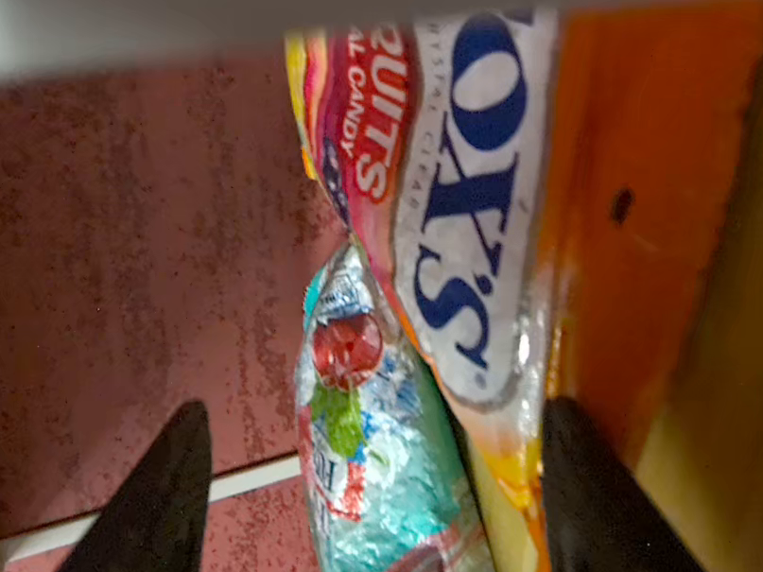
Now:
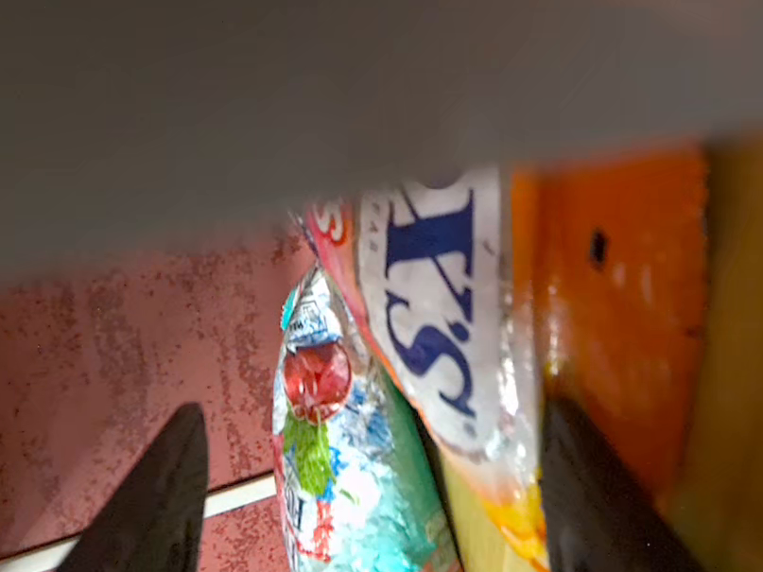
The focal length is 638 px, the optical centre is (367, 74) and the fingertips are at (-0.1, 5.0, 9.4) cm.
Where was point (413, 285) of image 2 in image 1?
[447, 239]
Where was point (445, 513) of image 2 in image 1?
[468, 478]
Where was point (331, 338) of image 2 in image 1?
[362, 310]
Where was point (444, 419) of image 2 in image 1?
[456, 371]
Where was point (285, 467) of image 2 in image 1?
[313, 434]
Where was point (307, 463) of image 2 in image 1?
[338, 428]
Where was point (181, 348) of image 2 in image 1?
[202, 329]
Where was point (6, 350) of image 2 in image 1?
[35, 326]
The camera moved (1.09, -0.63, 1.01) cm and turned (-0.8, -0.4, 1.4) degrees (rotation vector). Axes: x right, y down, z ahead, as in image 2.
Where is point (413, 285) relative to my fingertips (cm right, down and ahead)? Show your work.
In image 1: (447, 239)
Lens distortion: small
Corrected for the turn = (447, 239) rotated by (0.8, 0.4, -1.4) degrees = (455, 228)
Parallax in y = 228 - 285 = -57 px
Pixels from centre = 228 - 74 = 154 px
Depth = (focal length * move down - pixels from centre * move ahead) / parallax = (638 * (-0.63) - 154 * 1.01) / (-57) = (-401.94 - 155.54) / (-57) = -557.48 / (-57) = 9.8 cm
Right of the camera ≈ 0.7 cm
Down from the camera ≈ 3.0 cm
From the fingertips = (right, down, depth) - fingertips = (0.7, 3.0, 9.8) - (-0.1, 5.0, 9.4) = (0.8, -2.0, 0.4) cm
Is that point where the fingertips would close? maybe
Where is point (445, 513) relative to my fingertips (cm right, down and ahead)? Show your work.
In image 1: (468, 478)
Lens distortion: small
Corrected for the turn = (468, 478) rotated by (0.8, 0.4, -1.4) degrees = (481, 463)
Parallax in y = 463 - 513 = -50 px
Pixels from centre = 463 - 74 = 389 px
Depth = (focal length * move down - pixels from centre * move ahead) / parallax = (638 * (-0.63) - 389 * 1.01) / (-50) = (-401.94 - 392.89) / (-50) = -794.83 / (-50) = 15.9 cm
Right of the camera ≈ 2.0 cm
Down from the camera ≈ 10.3 cm
From the fingertips = (right, down, depth) - fingertips = (2.0, 10.3, 15.9) - (-0.1, 5.0, 9.4) = (2.1, 5.3, 6.5) cm
Is that point where the fingertips would close? no
